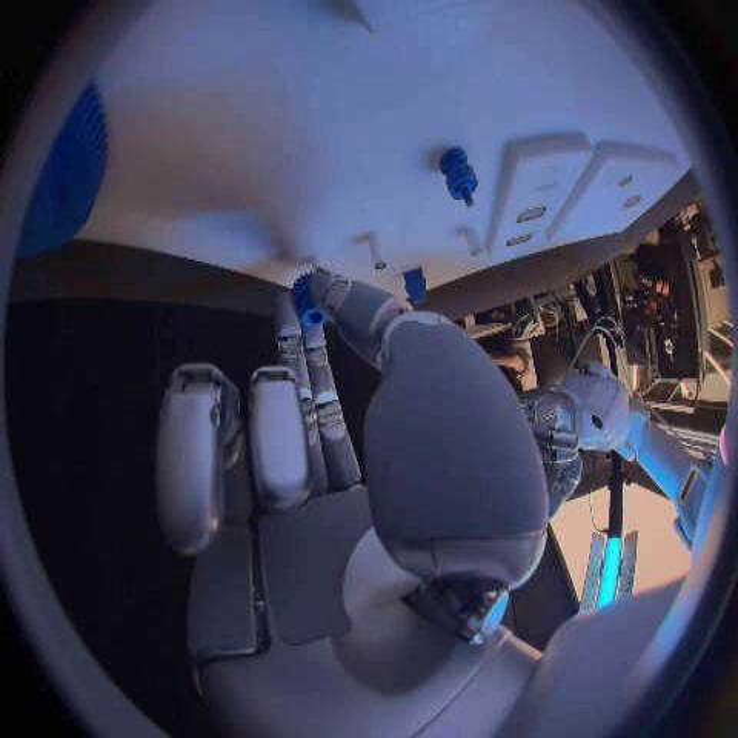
distant one of the spot at pixel x=251, y=303, the spot at pixel x=320, y=197	The spot at pixel x=251, y=303.
nearer of the spot at pixel x=443, y=265 and the spot at pixel x=418, y=211	The spot at pixel x=418, y=211.
the spot at pixel x=315, y=200 distance from viewpoint	0.082 meters.
the spot at pixel x=483, y=206 depth (from camera)	0.105 meters.
measured depth of the spot at pixel x=300, y=254	0.118 meters.
range the spot at pixel x=483, y=206 to the spot at pixel x=300, y=254	0.121 meters.
